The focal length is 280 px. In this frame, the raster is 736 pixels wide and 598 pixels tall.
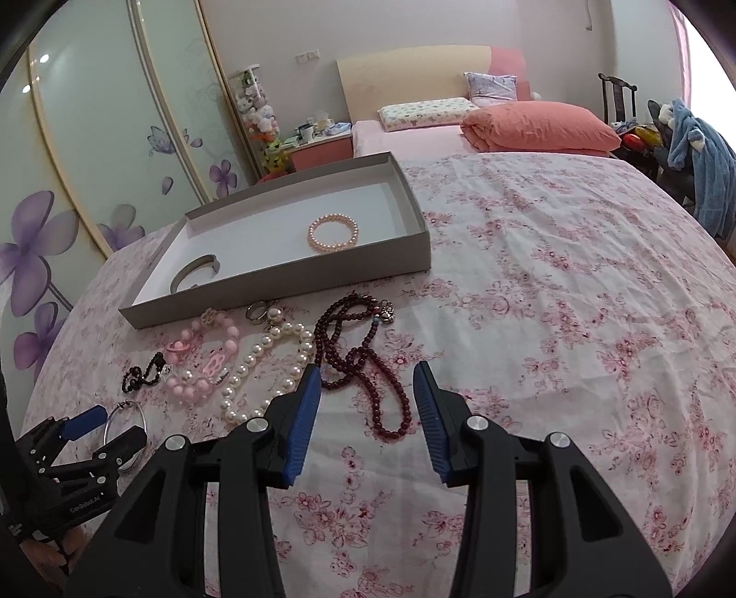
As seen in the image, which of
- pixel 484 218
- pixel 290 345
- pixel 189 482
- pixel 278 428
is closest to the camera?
pixel 189 482

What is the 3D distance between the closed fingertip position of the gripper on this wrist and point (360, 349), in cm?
4.6

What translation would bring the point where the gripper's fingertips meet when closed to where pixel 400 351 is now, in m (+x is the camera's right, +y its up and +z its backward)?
(0.019, 0.004, -0.041)

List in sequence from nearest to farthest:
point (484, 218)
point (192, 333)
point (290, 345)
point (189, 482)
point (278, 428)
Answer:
point (189, 482)
point (278, 428)
point (290, 345)
point (192, 333)
point (484, 218)

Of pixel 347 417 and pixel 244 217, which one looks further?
pixel 244 217

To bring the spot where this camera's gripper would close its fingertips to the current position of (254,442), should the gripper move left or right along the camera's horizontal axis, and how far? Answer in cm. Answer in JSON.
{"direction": "left", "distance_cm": 3.3}

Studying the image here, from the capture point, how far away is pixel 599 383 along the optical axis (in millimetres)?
119

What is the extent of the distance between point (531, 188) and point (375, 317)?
9.89 inches

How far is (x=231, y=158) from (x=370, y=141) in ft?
3.45

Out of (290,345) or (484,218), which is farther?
(484,218)

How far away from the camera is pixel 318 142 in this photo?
1.71 meters

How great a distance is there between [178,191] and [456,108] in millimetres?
1733

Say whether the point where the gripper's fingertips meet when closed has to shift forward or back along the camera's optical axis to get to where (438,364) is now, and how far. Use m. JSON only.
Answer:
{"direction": "forward", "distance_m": 0.029}

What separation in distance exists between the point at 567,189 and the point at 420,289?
0.25 meters

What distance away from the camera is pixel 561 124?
804 millimetres

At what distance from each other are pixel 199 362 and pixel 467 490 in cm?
20.8

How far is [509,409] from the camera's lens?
0.13 meters

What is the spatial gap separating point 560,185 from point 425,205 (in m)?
0.18

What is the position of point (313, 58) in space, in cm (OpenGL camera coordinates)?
(-39.8, 177.0, -150.8)

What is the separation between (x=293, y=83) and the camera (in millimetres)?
1636

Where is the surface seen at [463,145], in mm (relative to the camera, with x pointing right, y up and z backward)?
(481, 768, -1216)

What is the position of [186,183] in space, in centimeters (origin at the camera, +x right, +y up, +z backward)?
(-101.4, 64.5, -126.6)

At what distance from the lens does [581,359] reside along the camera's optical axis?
0.13m

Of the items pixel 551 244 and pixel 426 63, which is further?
pixel 426 63

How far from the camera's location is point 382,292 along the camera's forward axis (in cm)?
20.8

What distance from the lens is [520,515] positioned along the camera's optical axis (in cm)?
8.9

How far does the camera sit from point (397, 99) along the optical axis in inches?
67.55
